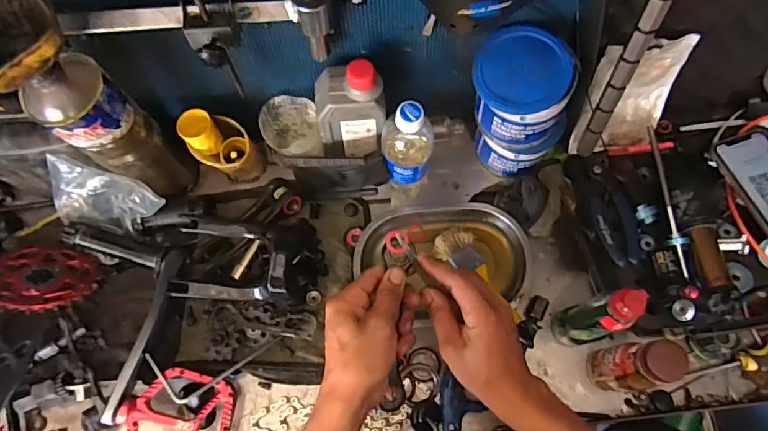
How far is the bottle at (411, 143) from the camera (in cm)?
57.8
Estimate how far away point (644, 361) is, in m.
0.49
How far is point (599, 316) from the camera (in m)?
0.50
